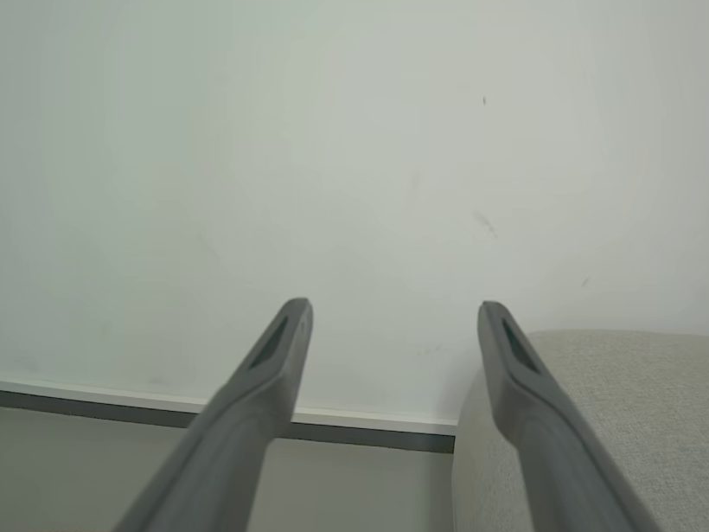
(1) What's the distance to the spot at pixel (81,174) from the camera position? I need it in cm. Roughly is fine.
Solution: 67 cm
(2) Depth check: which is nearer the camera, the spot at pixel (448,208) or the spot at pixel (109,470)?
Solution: the spot at pixel (448,208)
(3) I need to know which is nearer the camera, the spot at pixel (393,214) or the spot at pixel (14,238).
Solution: the spot at pixel (393,214)
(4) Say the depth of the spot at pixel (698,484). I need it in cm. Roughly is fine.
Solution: 25 cm
